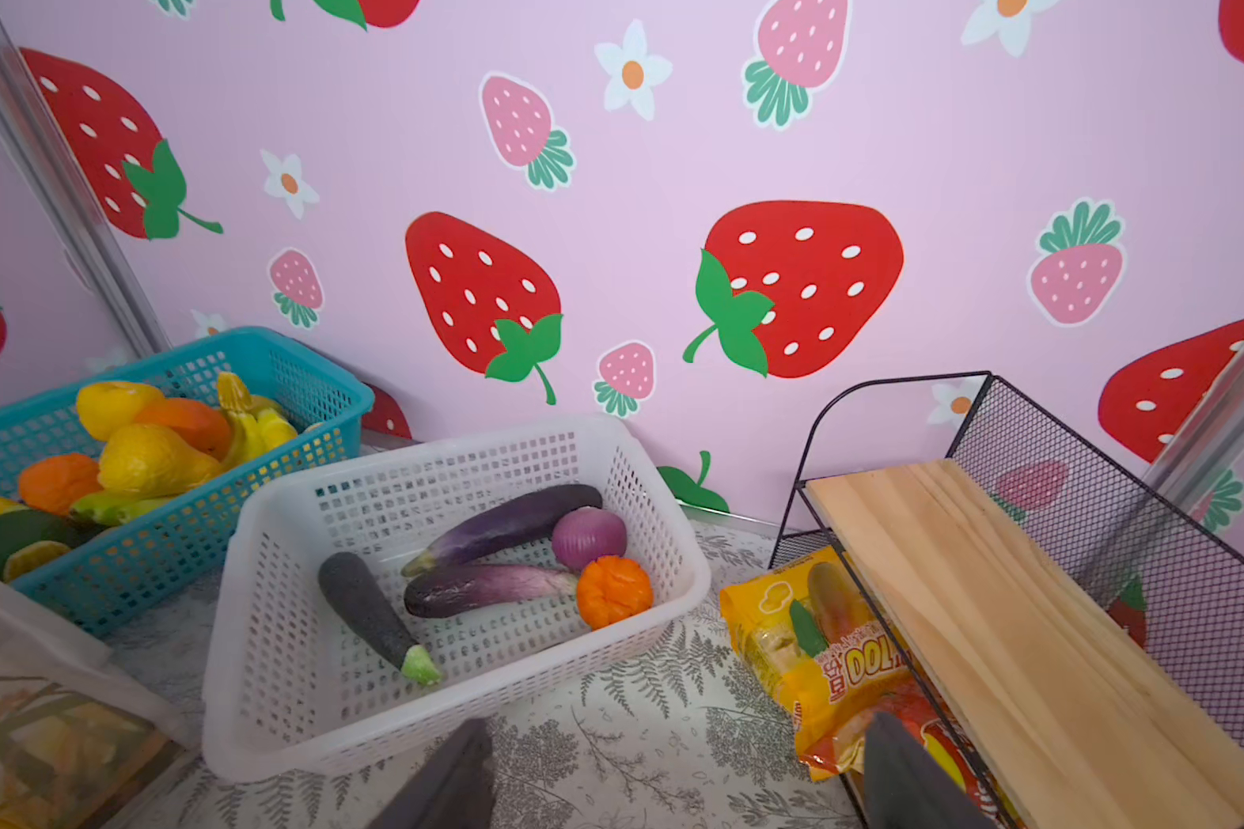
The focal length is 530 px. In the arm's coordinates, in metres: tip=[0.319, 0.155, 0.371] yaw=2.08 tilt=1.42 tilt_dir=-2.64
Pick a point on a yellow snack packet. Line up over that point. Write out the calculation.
Yellow snack packet: at (824, 641)
Where the gripper would land: below the picture
Offset right in the picture: about 0.139 m
Offset up in the picture: about 0.212 m
Picture right, in the arm's axes = (cos(yaw), sin(yaw)) = (cos(2.08), sin(2.08)) = (-0.487, 0.873)
Picture up, in the arm's axes = (-sin(yaw), cos(yaw)) = (-0.873, -0.487)
Move = offset right * picture right + offset up * picture up = 0.139 * (-0.487, 0.873) + 0.212 * (-0.873, -0.487) = (-0.253, 0.018) m
Target = tip + move = (0.319, 0.155) + (-0.253, 0.018) = (0.066, 0.173) m
Length of the move = sqrt((-0.253)^2 + 0.018^2) = 0.254 m
Lined up already (within 0.02 m)? 0.254 >= 0.02, so no
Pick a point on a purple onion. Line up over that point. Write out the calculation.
Purple onion: at (589, 538)
Where the gripper would land: below the picture
Offset right in the picture: about -0.062 m
Offset up in the picture: about 0.322 m
Picture right, in the arm's axes = (cos(yaw), sin(yaw)) = (cos(2.08), sin(2.08)) = (-0.487, 0.873)
Picture up, in the arm's axes = (-sin(yaw), cos(yaw)) = (-0.873, -0.487)
Move = offset right * picture right + offset up * picture up = -0.062 * (-0.487, 0.873) + 0.322 * (-0.873, -0.487) = (-0.251, -0.211) m
Target = tip + move = (0.319, 0.155) + (-0.251, -0.211) = (0.068, -0.056) m
Length of the move = sqrt((-0.251)^2 + (-0.211)^2) = 0.328 m
Lined up already (within 0.02 m)? 0.328 >= 0.02, so no
